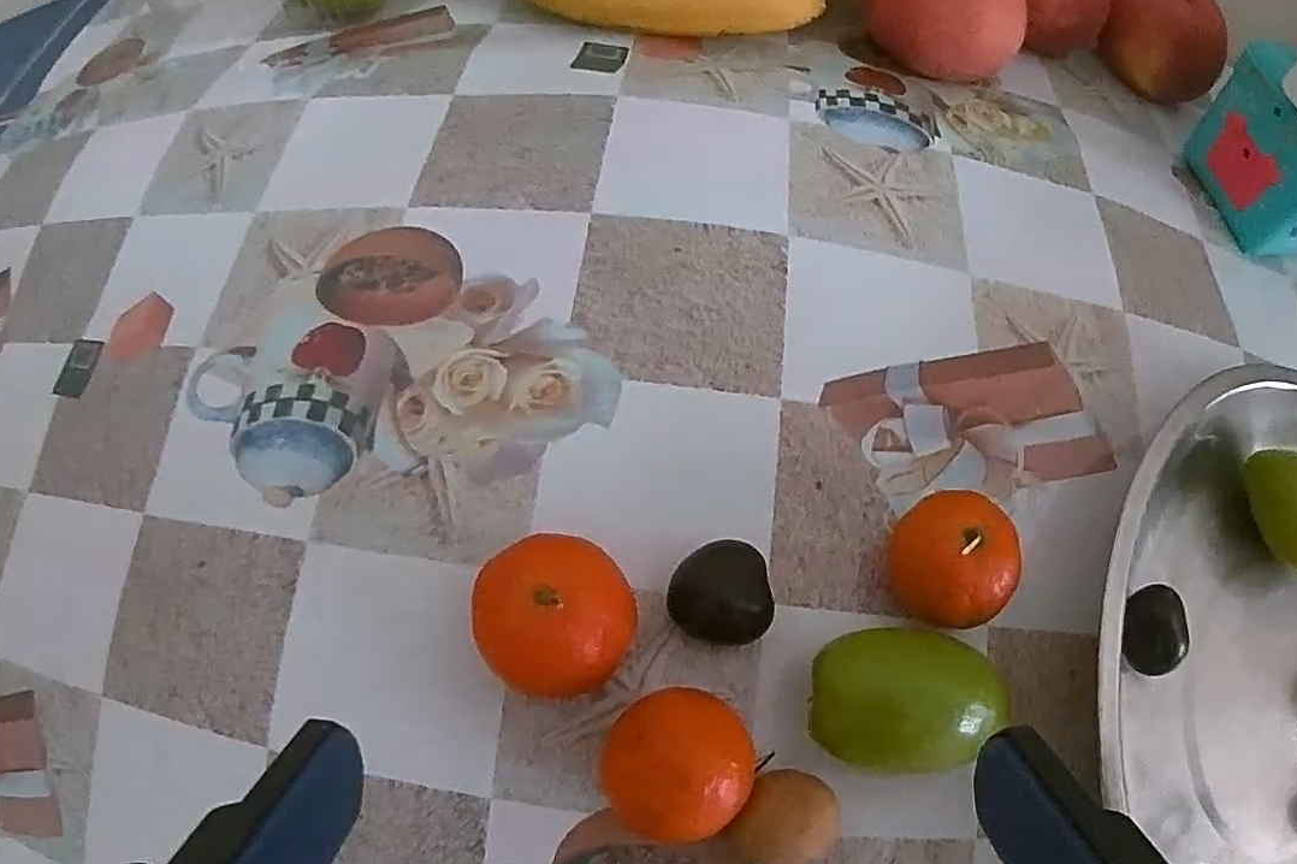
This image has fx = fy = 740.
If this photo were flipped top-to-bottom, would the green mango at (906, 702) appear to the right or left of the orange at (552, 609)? right
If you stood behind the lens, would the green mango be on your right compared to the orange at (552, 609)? yes
